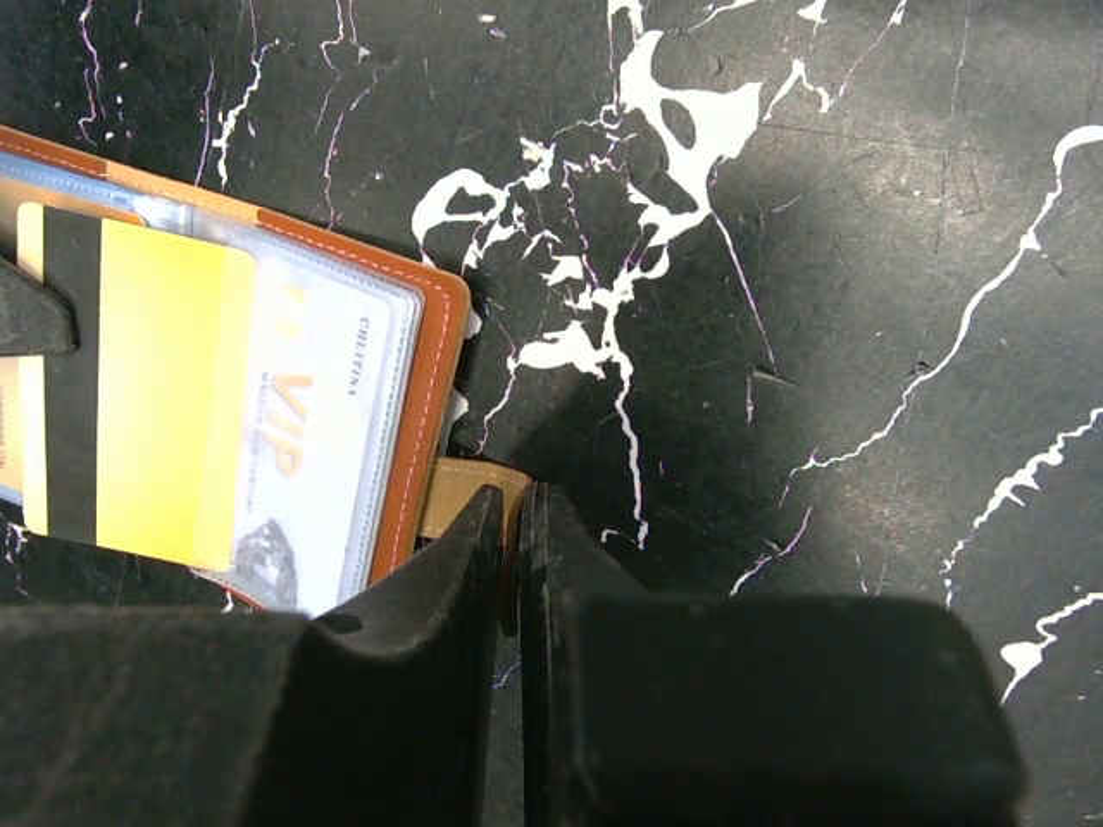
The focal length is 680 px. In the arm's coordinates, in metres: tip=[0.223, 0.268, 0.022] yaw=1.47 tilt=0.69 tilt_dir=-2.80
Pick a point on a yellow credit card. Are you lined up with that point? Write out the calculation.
Yellow credit card: at (131, 417)
Where the gripper would land if lowered vertically: (519, 492)
Offset right in the picture ≈ -0.098 m
Offset up in the picture ≈ 0.011 m
Picture right, in the arm's axes = (cos(yaw), sin(yaw)) = (cos(1.47), sin(1.47)) = (0.101, 0.995)
Picture up, in the arm's axes = (-sin(yaw), cos(yaw)) = (-0.995, 0.101)
Move = offset right × picture right + offset up × picture up = -0.098 × (0.101, 0.995) + 0.011 × (-0.995, 0.101) = (-0.021, -0.096) m
Target = tip + move = (0.223, 0.268) + (-0.021, -0.096) = (0.202, 0.172) m
Distance to move = √((-0.021)² + (-0.096)²) = 0.098 m
Lined up (within 0.02 m)? 0.098 ≥ 0.02, so no
